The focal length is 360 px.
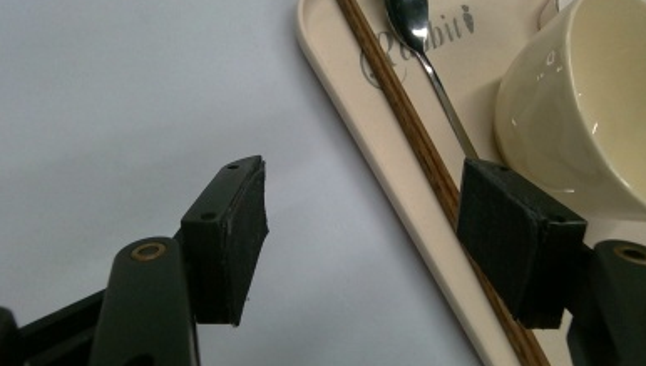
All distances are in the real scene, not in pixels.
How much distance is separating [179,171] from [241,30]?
74 mm

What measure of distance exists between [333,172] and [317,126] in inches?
0.94

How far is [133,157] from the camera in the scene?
5.59 inches

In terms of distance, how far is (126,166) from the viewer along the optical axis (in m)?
0.141

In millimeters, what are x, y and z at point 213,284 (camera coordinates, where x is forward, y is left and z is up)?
(75, 23, -21)

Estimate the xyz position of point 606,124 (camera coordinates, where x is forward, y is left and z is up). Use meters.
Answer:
(0.228, -0.181, 0.038)

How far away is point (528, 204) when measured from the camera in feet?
0.251

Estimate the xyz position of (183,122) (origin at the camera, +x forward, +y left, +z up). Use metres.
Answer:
(0.152, 0.059, 0.025)

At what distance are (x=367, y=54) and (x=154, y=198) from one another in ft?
0.411

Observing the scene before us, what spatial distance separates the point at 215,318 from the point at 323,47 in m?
0.146

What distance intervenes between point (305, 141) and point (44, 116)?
0.102 meters

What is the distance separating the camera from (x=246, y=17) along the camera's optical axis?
17.4 centimetres

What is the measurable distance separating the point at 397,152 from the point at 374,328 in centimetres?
8.5

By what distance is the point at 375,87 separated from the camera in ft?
0.624

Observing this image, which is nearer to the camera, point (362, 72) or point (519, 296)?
point (519, 296)

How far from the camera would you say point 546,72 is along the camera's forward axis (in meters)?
0.163

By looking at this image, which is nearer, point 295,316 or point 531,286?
point 531,286

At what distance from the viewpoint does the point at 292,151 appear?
6.56 inches

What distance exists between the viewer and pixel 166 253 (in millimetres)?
70

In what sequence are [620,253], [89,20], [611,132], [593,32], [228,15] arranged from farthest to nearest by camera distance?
[611,132] > [593,32] > [228,15] > [89,20] > [620,253]

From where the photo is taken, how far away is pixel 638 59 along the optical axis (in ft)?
0.678

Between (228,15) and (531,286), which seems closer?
(531,286)

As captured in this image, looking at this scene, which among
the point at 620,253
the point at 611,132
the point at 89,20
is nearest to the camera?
the point at 620,253
